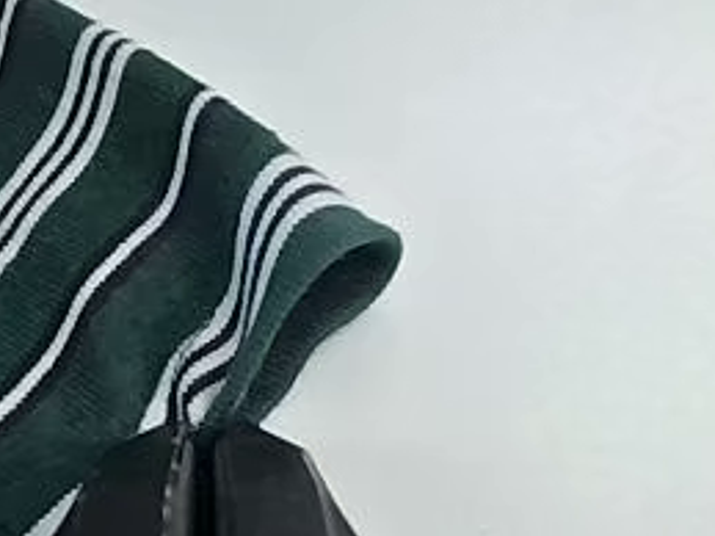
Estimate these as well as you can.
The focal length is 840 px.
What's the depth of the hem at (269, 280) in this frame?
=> The hem at (269, 280) sits about 104 mm away.
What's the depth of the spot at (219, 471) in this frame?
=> The spot at (219, 471) sits about 79 mm away.
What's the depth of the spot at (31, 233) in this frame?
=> The spot at (31, 233) sits about 111 mm away.
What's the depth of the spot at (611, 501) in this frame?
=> The spot at (611, 501) sits about 104 mm away.
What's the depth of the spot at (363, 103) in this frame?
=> The spot at (363, 103) sits about 136 mm away.
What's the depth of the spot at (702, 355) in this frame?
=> The spot at (702, 355) sits about 116 mm away.
